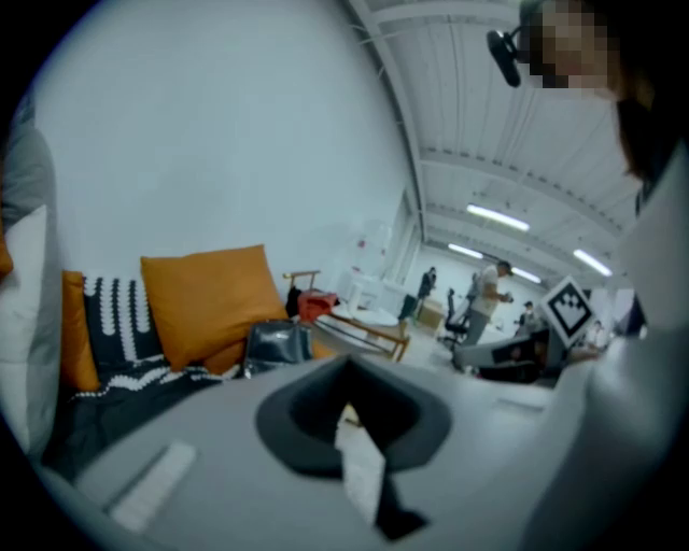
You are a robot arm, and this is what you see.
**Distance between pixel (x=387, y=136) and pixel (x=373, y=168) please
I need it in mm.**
That's roughly 499 mm.

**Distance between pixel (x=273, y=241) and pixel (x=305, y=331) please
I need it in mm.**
That's roughly 504 mm.

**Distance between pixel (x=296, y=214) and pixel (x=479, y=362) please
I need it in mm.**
That's roughly 971 mm.

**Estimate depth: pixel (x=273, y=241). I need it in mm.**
Somewhere near 811 mm.

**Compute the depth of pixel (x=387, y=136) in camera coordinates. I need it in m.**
I'd say 1.406 m.

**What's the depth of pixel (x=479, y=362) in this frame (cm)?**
Depth: 15.4 cm.

